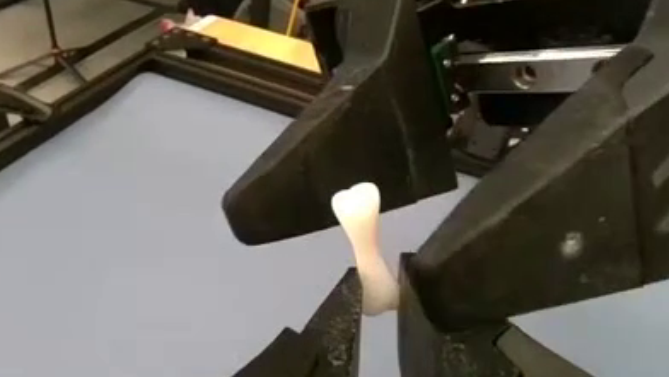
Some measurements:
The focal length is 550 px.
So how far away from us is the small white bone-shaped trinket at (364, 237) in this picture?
Measured from the camera, the small white bone-shaped trinket at (364, 237) is 10.2 cm away.

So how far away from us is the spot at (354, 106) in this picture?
Measured from the camera, the spot at (354, 106) is 12.9 cm away.

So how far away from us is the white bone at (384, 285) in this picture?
Measured from the camera, the white bone at (384, 285) is 9.8 cm away.

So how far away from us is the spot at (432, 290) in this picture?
Measured from the camera, the spot at (432, 290) is 7.4 cm away.

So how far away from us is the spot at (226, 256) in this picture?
Measured from the camera, the spot at (226, 256) is 40.7 cm away.

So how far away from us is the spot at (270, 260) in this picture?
Measured from the camera, the spot at (270, 260) is 41.0 cm away.

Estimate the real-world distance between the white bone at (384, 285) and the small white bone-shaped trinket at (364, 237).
As the crow flies, the white bone at (384, 285) to the small white bone-shaped trinket at (364, 237) is 0.9 cm.

